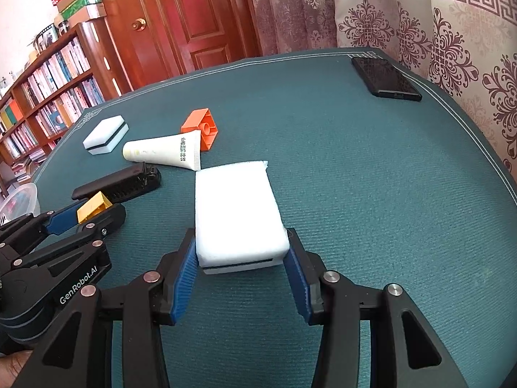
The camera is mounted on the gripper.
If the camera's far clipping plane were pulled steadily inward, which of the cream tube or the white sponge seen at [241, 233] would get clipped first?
The cream tube
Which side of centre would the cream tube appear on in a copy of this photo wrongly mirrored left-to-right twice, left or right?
Left
